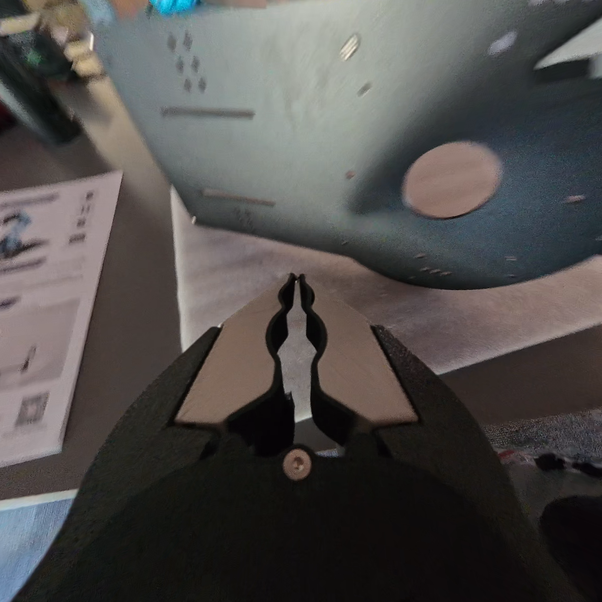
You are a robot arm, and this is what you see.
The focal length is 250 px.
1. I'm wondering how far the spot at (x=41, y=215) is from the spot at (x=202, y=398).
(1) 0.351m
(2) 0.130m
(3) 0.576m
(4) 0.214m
(1) 0.351m
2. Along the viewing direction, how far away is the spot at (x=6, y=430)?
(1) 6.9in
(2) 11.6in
(1) 6.9in
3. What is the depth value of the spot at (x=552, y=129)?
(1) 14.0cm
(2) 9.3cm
(2) 9.3cm
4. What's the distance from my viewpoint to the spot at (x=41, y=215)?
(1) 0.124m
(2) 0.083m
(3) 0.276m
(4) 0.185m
(3) 0.276m
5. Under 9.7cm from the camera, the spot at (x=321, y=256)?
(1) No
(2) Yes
(1) No
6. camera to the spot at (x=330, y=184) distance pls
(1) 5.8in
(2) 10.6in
(1) 5.8in
